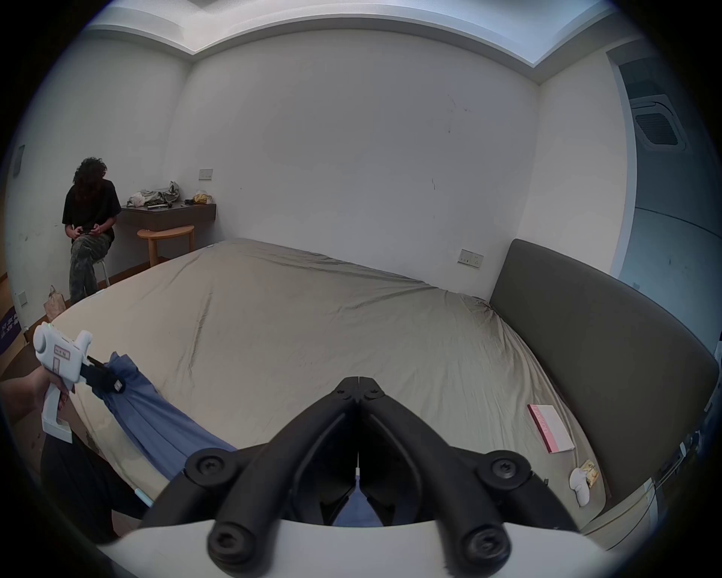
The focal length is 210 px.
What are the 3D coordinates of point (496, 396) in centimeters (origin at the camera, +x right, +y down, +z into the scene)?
(44.2, 34.8, 54.7)

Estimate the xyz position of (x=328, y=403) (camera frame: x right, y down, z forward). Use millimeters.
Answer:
(-14, 49, 83)

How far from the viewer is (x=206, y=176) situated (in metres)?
1.332

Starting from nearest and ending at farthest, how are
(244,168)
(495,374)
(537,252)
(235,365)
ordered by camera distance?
(235,365) → (495,374) → (537,252) → (244,168)

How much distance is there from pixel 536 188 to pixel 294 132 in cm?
168.1

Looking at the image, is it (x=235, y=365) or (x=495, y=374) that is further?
(x=495, y=374)

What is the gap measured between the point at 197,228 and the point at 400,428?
2.171 metres

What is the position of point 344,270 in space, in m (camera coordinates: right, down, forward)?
(-0.099, -0.114, 1.274)

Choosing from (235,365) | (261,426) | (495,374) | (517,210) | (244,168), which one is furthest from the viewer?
(244,168)

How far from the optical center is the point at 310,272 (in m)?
1.139

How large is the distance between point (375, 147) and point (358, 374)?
1.282 m

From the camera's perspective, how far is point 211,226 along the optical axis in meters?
1.493

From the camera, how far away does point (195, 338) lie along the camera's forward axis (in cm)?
49.6

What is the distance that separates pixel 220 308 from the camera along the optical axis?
2.168 ft

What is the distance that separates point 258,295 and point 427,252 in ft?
3.479

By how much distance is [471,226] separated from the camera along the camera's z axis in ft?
4.104

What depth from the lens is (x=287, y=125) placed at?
1141mm

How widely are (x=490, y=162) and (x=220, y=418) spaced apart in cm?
175.1

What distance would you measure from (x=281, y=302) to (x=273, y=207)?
3.005 ft

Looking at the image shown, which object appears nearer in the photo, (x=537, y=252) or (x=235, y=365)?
(x=235, y=365)

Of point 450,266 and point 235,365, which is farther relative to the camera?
point 450,266

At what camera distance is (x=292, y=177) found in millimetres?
1285

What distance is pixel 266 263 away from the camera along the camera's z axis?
1123 mm
